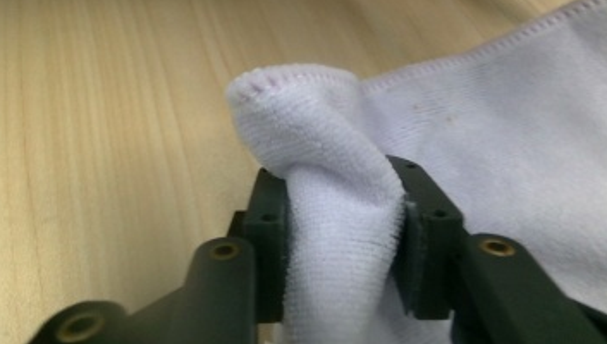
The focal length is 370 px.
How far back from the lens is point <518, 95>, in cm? 11.6 cm
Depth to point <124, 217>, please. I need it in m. 0.112 m
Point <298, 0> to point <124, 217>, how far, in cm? 11.2 cm
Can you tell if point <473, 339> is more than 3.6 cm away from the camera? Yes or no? yes
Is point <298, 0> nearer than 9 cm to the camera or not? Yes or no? no
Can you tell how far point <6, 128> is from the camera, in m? 0.126 m
